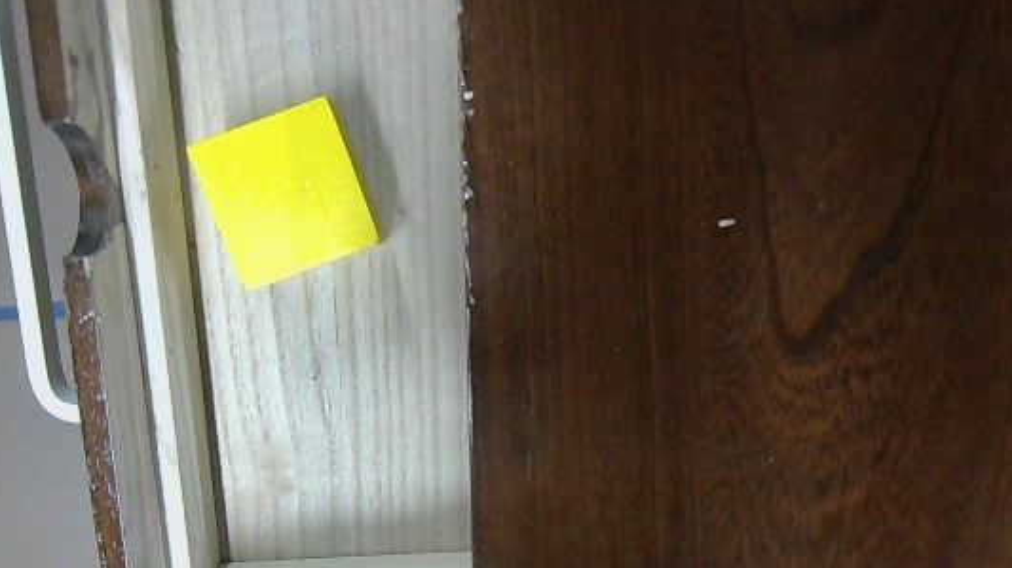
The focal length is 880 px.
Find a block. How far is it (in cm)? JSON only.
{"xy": [285, 192], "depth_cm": 28.7}
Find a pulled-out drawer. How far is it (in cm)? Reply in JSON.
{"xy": [333, 432], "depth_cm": 35.5}
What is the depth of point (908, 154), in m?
0.254
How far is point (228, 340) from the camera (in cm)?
34.7
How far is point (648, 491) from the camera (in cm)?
27.2
